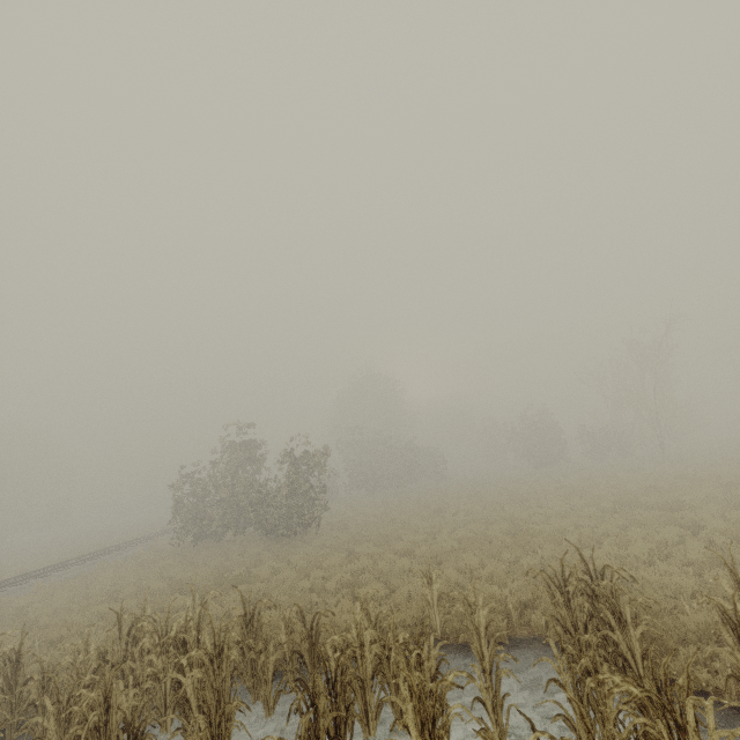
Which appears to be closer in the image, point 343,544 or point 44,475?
point 343,544

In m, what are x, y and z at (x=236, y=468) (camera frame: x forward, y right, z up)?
(22.03, -7.95, -5.89)

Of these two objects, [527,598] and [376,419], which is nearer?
[527,598]

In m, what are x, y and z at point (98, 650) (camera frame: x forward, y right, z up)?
(6.78, -4.97, -5.14)

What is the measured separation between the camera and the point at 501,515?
1675cm

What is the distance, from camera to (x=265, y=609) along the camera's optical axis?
9.75 m

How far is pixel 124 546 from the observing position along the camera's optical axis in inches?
1021

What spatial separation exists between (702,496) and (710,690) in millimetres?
12277

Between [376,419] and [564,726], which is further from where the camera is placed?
[376,419]

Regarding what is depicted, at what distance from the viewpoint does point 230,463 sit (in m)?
22.3

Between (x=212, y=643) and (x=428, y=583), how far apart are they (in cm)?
433

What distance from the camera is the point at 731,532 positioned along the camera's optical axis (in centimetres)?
985

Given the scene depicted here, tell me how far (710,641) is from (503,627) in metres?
3.16

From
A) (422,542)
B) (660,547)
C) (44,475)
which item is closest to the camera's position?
(660,547)

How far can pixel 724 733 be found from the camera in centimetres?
305

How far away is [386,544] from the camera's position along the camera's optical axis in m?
15.2

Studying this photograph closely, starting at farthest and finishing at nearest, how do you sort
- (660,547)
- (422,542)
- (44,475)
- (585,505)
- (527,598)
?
(44,475), (585,505), (422,542), (660,547), (527,598)

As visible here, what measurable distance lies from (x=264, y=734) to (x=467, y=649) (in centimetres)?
382
